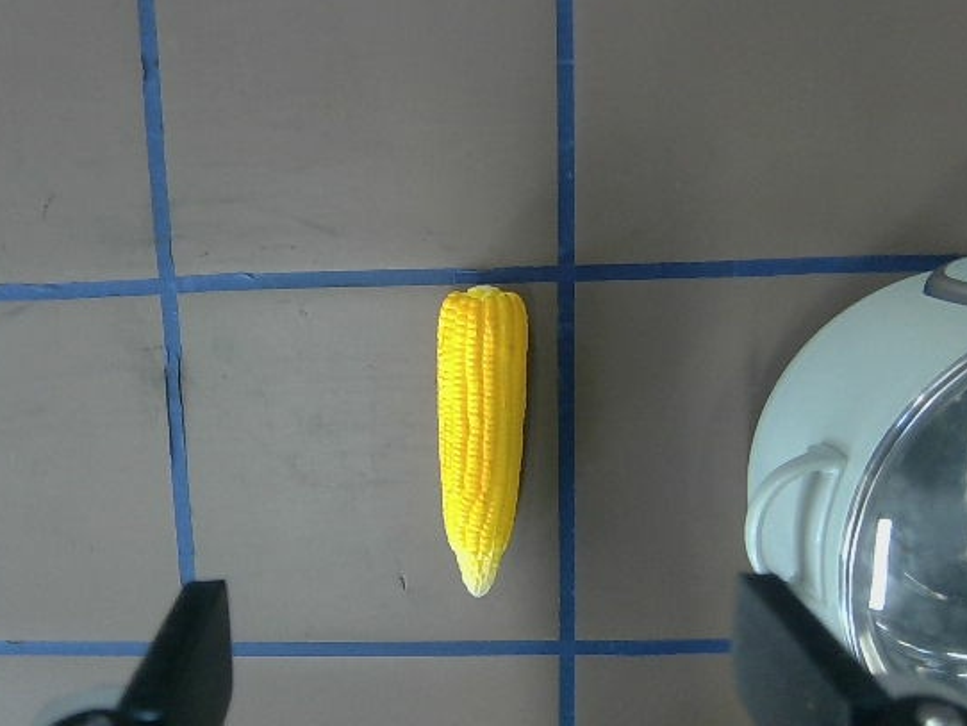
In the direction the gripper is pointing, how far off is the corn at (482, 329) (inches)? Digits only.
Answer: 11.5
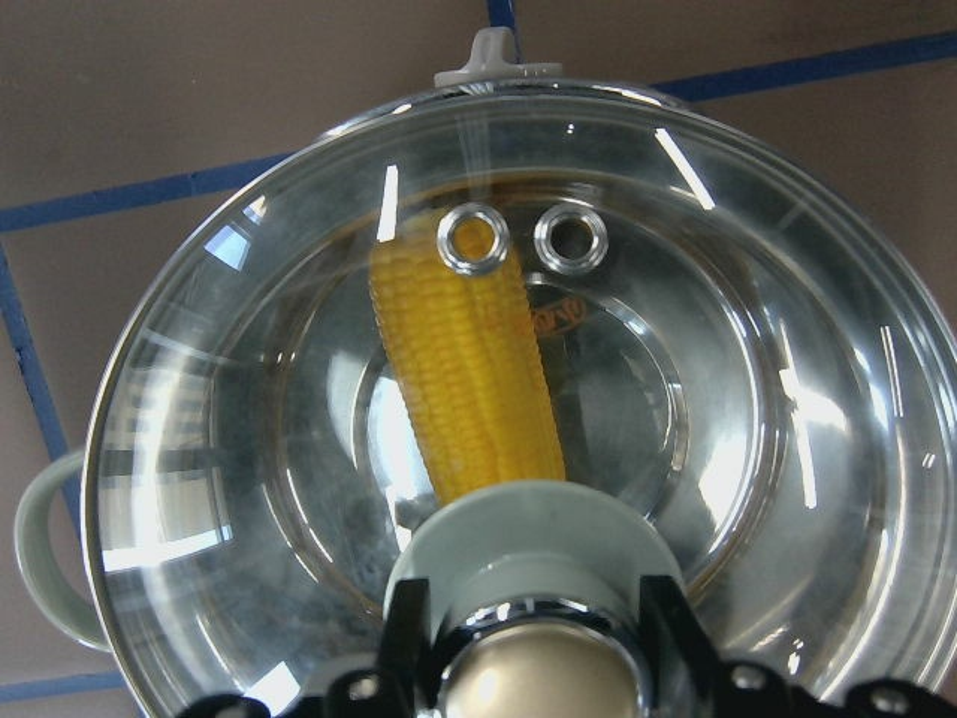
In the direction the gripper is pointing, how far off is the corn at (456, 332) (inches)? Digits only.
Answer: 2.4
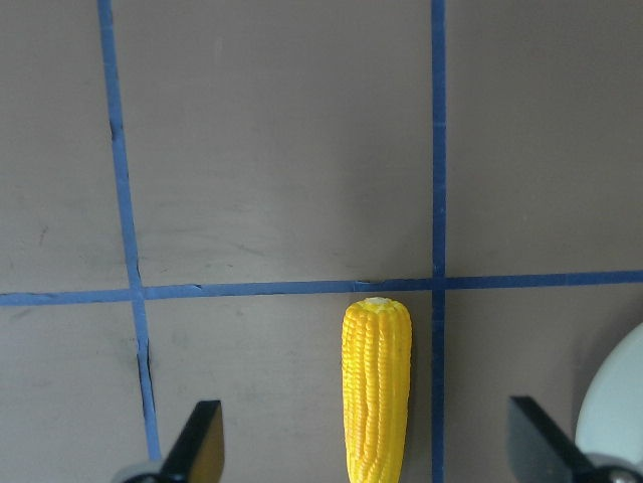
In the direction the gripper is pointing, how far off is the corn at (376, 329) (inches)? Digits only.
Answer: 6.5
